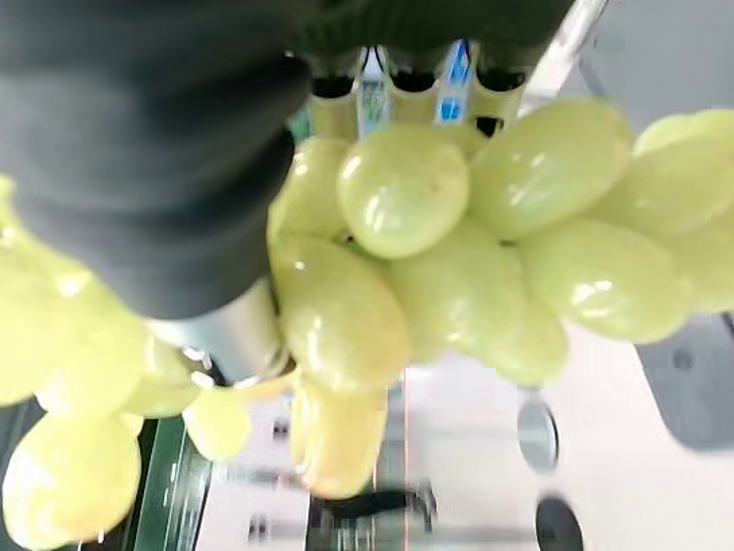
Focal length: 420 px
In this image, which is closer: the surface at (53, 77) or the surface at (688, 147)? the surface at (53, 77)
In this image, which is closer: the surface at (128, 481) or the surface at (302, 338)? the surface at (302, 338)
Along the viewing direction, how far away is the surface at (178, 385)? approx. 10.0 cm
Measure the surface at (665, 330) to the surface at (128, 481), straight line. approx. 13.4 cm
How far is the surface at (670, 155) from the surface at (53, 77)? approx. 11.2 cm
